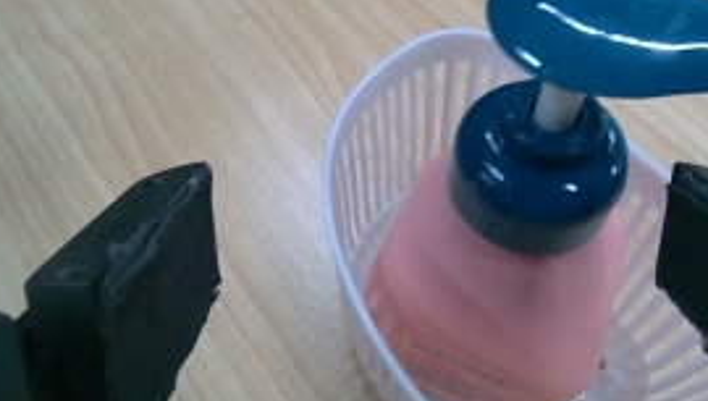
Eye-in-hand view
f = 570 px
(1) Guess how far the dark blue pump located at [633, 22] is from the lens. Give it in millimetres.
Solution: Approx. 81 millimetres.
(2) How far back from the lens is the small white basket located at [384, 127] in millimetres?
Solution: Approx. 200 millimetres.
(3) What is the distance between the camera and the pink bottle located at [494, 297] in millimetres?
Solution: Approx. 135 millimetres.
(4) How far away does the point at [216, 11] sit from the point where this was shot in millimetres?
Solution: Approx. 343 millimetres.
